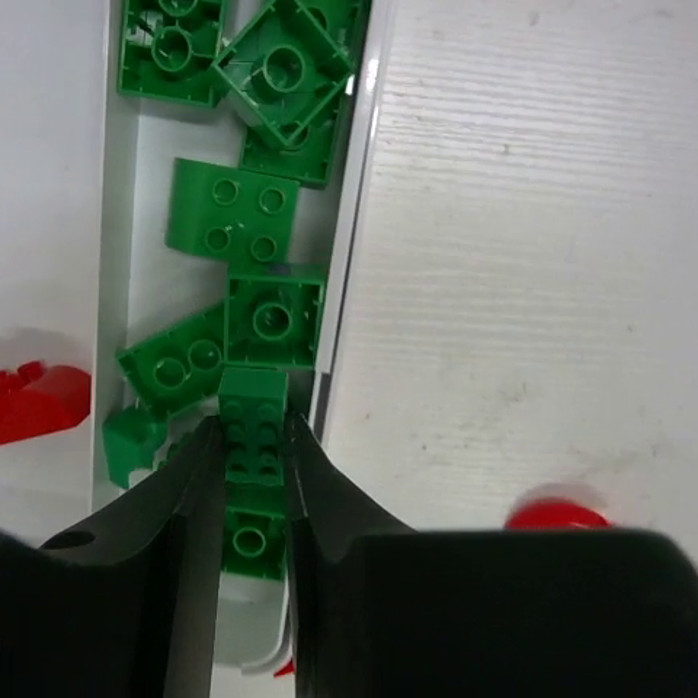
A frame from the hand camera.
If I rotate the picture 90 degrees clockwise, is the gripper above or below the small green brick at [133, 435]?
below
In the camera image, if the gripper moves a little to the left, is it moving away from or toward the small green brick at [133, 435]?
toward
